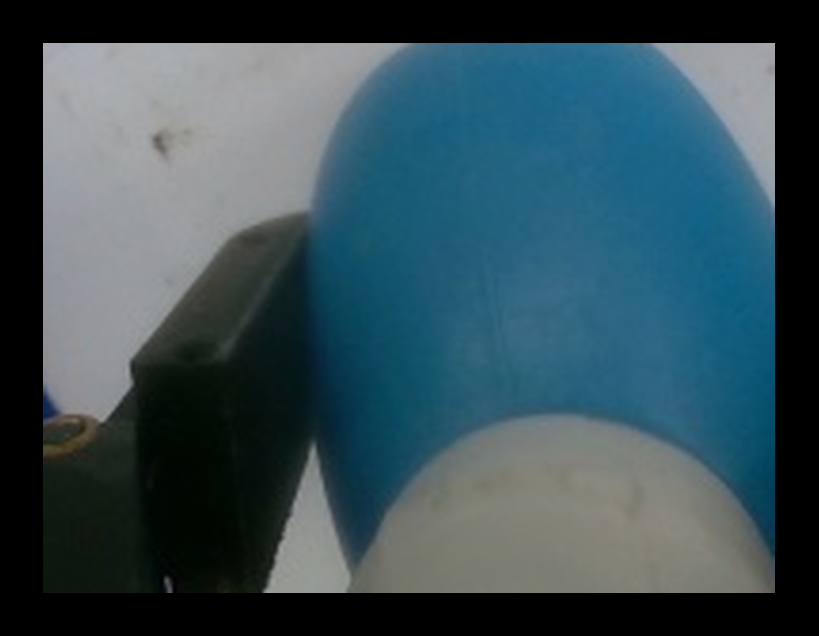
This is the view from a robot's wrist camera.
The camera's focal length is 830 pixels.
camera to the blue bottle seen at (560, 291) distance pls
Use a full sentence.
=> The camera sees the blue bottle seen at (560, 291) at a depth of 76 millimetres.
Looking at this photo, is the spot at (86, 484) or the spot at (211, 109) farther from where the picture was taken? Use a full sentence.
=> Between the spot at (86, 484) and the spot at (211, 109), the more distant from the lens is the spot at (211, 109).
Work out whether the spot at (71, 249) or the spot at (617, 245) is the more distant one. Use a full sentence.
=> Comparing how far the spot at (71, 249) and the spot at (617, 245) are from the camera, the farther is the spot at (71, 249).
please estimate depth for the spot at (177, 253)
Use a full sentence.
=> The camera depth at the spot at (177, 253) is 261 millimetres.
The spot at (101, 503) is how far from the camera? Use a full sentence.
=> From the lens, the spot at (101, 503) is about 65 millimetres away.
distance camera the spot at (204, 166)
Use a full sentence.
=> From the viewpoint of this photo, the spot at (204, 166) is 251 millimetres away.
